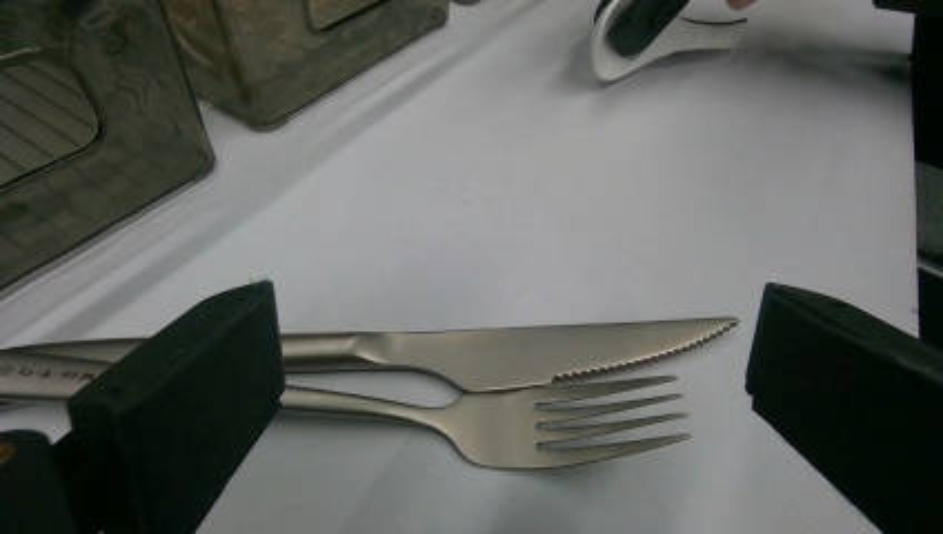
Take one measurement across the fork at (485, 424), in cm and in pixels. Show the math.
Real size ≈ 2.1 cm
Endpoints: (485, 393), (487, 466)
Size in pixels = √((487 − 485)² + (466 − 393)²) = 73 px
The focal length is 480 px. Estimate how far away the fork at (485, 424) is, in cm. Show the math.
Distance = focal length × real size ÷ size in pixels = 480 × 2.1 ÷ 73 = 13.8 cm
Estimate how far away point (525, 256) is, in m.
0.184
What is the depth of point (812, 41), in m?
0.337
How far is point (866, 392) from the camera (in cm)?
6.4
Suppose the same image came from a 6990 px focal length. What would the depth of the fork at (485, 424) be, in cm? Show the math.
Distance = focal length × real size ÷ size in pixels = 6990 × 2.1 ÷ 73 = 201.1 cm
